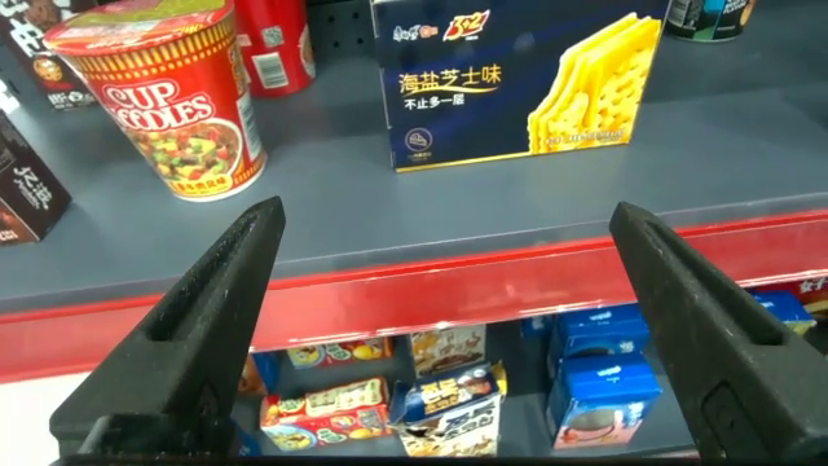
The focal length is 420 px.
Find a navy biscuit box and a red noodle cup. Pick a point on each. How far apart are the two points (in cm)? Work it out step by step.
Navy biscuit box: at (515, 75), depth ≈ 24.7 cm
Red noodle cup: at (150, 49), depth ≈ 20.3 cm
Offset in the image plane ≈ 18.9 cm
Depth offset = 24.7 − 20.3 = 4.4 cm
Distance = √(offset in the image plane² + depth offset²) = √(18.9² + 4.4²) = 19.4 cm
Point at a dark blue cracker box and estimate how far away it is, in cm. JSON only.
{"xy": [780, 302], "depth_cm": 52.8}
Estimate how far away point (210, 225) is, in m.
0.264
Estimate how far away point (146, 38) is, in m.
0.202
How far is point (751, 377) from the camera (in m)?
0.071
